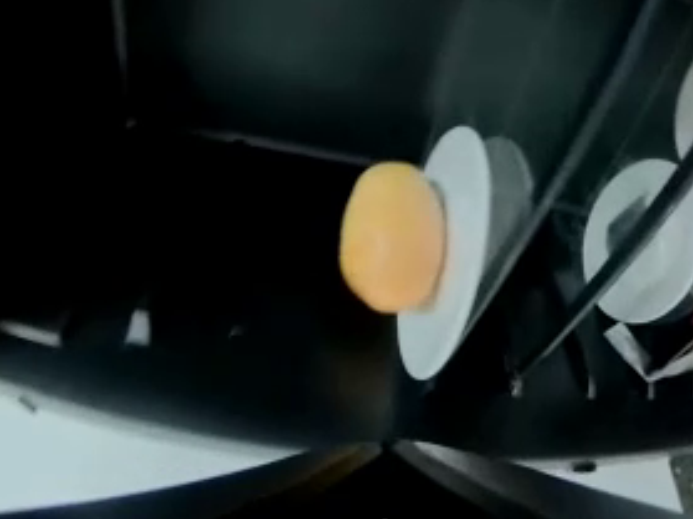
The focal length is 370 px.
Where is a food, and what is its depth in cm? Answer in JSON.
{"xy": [393, 229], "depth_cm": 19.6}
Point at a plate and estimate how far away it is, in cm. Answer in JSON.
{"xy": [669, 264], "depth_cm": 26.0}
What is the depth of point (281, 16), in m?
0.302
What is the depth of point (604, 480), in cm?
51.1
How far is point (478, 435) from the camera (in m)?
0.233
